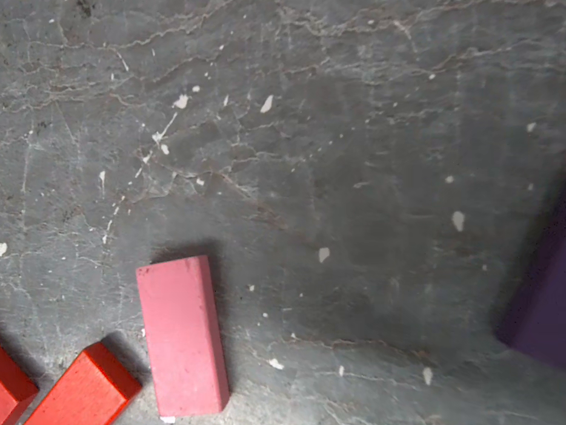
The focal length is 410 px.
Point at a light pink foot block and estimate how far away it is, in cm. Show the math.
Pixel: (181, 322)
Endpoints: (147, 344), (218, 332)
Size in pixels = √((218 - 147)² + (344 - 332)²) = 72 px
Actual size ≈ 3.0 cm
Distance = focal length · actual size / size in pixels = 410 · 3.0 / 72 = 17.1 cm
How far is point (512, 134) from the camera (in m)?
0.147
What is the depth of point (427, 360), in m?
0.158
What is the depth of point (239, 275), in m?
0.175
